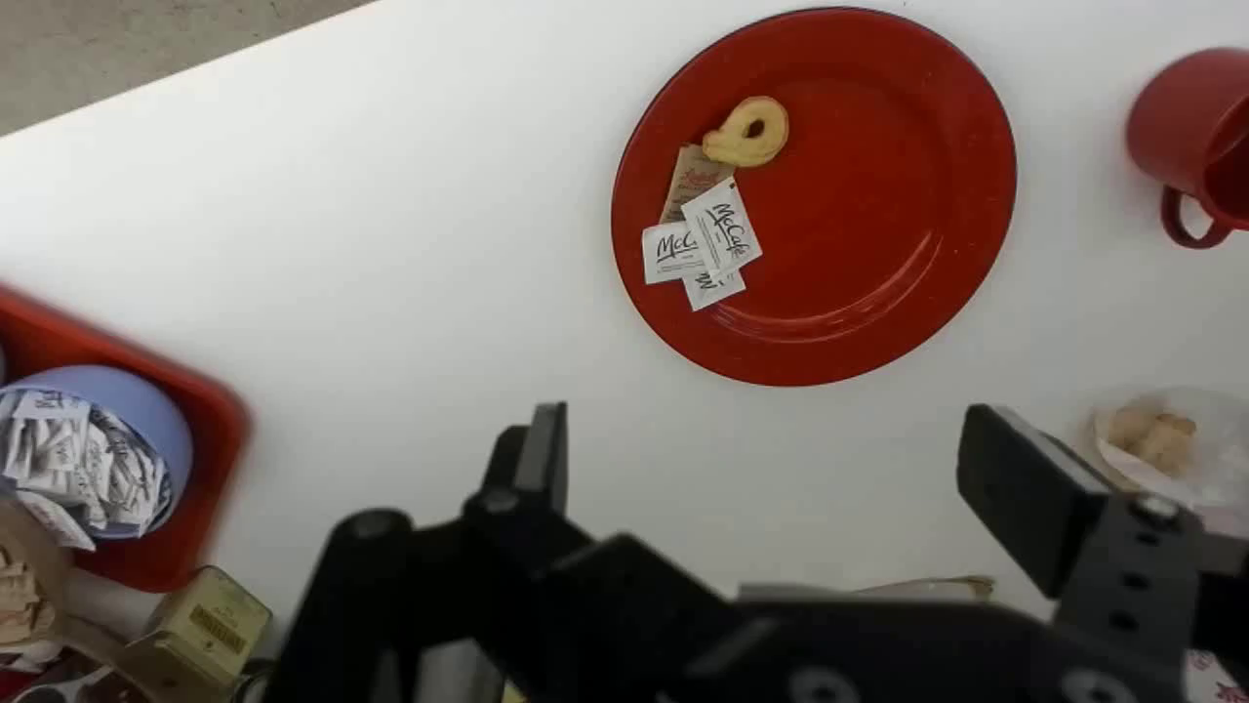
Prompt: Robot gripper fingers open to 200 mm: is the red plate at [882, 193] narrow enough to fit between them? (Y/N)
Response: N.

Prompt: In this photo, with respect to the red cup at [1190, 113], does the red plate at [882, 193] appear left or right?
Response: Left.

